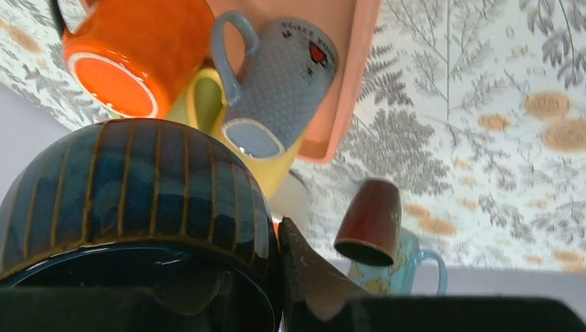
(1) Report the depth value at the spot at pixel (x=562, y=198). Tell me briefly.
Solution: Estimated at 383mm.
(2) Which lies at a shorter distance from the camera: the blue mug at (x=130, y=188) or the spot at pixel (x=575, y=49)? Answer in a sentence.
Solution: The blue mug at (x=130, y=188) is nearer the lens.
(3) what depth is the spot at pixel (x=291, y=17) at
Answer in a sentence.
Solution: The depth is 283mm.
(4) Estimate the true distance between the blue mug at (x=130, y=188) and the spot at pixel (x=291, y=17). Tell me briefly.
Solution: Around 225mm.
(5) Depth estimate for the spot at pixel (x=326, y=172), please. Answer in a sentence.
Solution: The depth is 484mm.
(6) What's the camera's distance to the spot at pixel (x=301, y=24)? Answer in a sentence.
Solution: Its depth is about 279mm.
